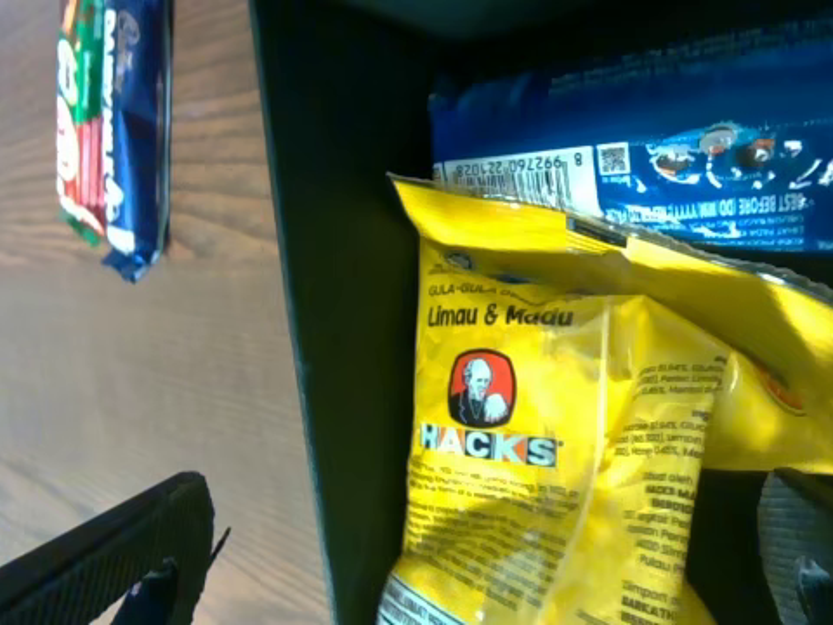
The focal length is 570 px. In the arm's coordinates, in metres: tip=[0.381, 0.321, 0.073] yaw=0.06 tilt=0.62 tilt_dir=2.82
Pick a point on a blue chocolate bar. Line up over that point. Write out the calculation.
Blue chocolate bar: pixel (826, 132)
Where the gripper would land: (537, 466)
Offset right in the image ≈ 0.042 m
Offset up in the image ≈ 0.064 m
Image right, in the arm's axes = (cos(yaw), sin(yaw)) = (cos(0.06), sin(0.06)) = (0.998, 0.060)
Image up, in the arm's axes = (-sin(yaw), cos(yaw)) = (-0.060, 0.998)
Move = offset right × image right + offset up × image up = 0.042 × (0.998, 0.060) + 0.064 × (-0.060, 0.998) = (0.038, 0.066) m
Target = tip + move = (0.381, 0.321) + (0.038, 0.066) = (0.419, 0.387) m
Distance to move = √(0.038² + 0.066²) = 0.076 m
Lined up before moving (within 0.02 m)? 0.076 ≥ 0.02, so no
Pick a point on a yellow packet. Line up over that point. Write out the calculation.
Yellow packet: pixel (596, 391)
Where the gripper would land: (537, 466)
Offset right in the image ≈ 0.010 m
Offset up in the image ≈ 0.016 m
Image right, in the arm's axes = (cos(yaw), sin(yaw)) = (cos(0.06), sin(0.06)) = (0.998, 0.060)
Image up, in the arm's axes = (-sin(yaw), cos(yaw)) = (-0.060, 0.998)
Move = offset right × image right + offset up × image up = 0.010 × (0.998, 0.060) + 0.016 × (-0.060, 0.998) = (0.009, 0.017) m
Target = tip + move = (0.381, 0.321) + (0.009, 0.017) = (0.390, 0.338) m
Distance to move = √(0.009² + 0.017²) = 0.019 m
Lined up before moving (within 0.02 m)? 0.019 < 0.02, so yes
